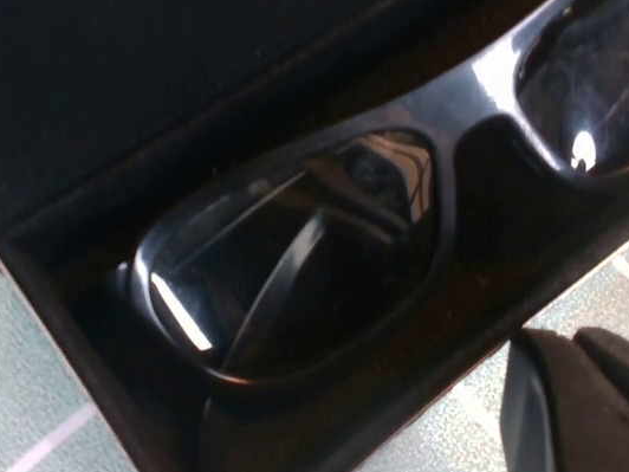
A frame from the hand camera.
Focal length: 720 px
Could you estimate how far pixel <179, 102> is from the camera? Answer: 115 mm
Camera-to-pixel <157, 7> range? Answer: 109 mm
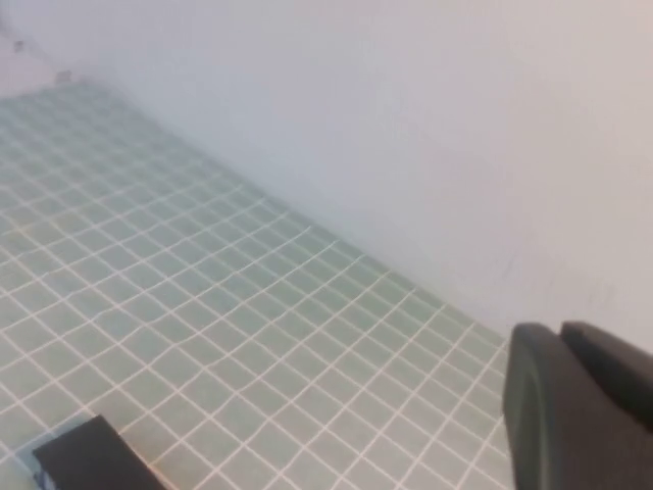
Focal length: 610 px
Could you estimate how far pixel <366, 453> is from the camera? Answer: 648 mm
Camera-to-pixel <636, 339> range? Answer: 739 mm
